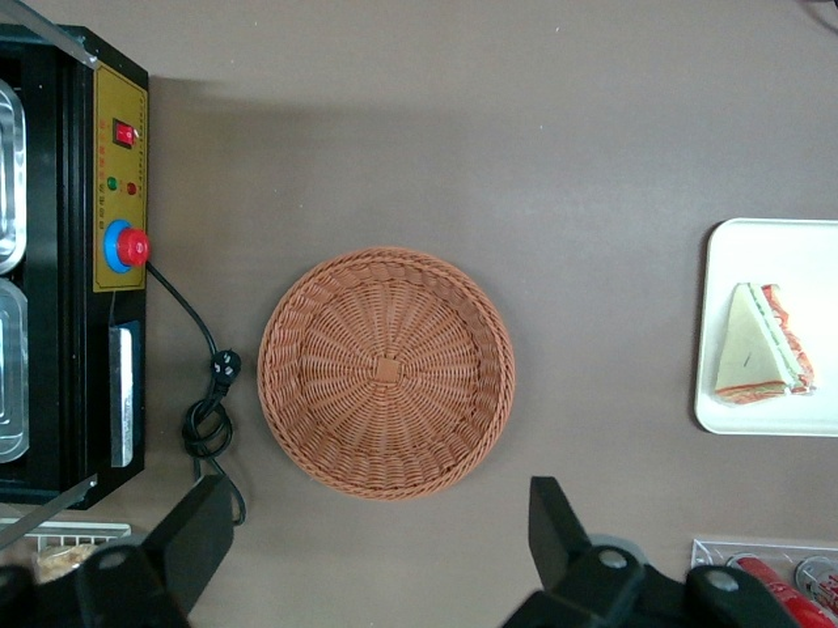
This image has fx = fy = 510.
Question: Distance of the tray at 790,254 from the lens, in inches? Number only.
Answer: 24.1

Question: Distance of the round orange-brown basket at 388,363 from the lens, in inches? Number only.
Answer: 23.9

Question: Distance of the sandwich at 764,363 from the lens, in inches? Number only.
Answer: 22.9

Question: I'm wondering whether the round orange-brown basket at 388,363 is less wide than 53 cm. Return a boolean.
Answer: True

